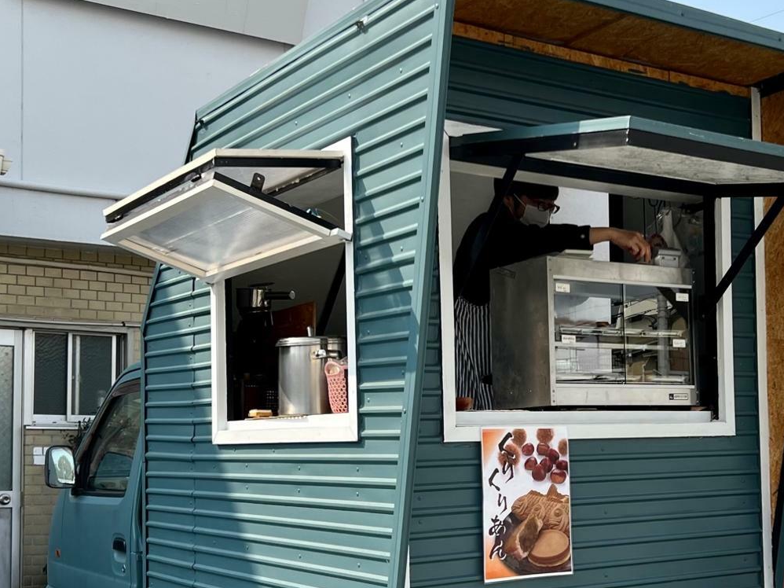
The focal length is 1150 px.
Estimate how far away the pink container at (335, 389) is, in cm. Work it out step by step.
Edges: (335, 359), (337, 413)
Real span ~ 18.7 cm
Apparent span = sqrt((337 - 335)**2 + (413 - 359)**2) = 54 px
Distance = focal length * real span / apparent span = 1150 * 18.7 / 54 = 398.2 cm
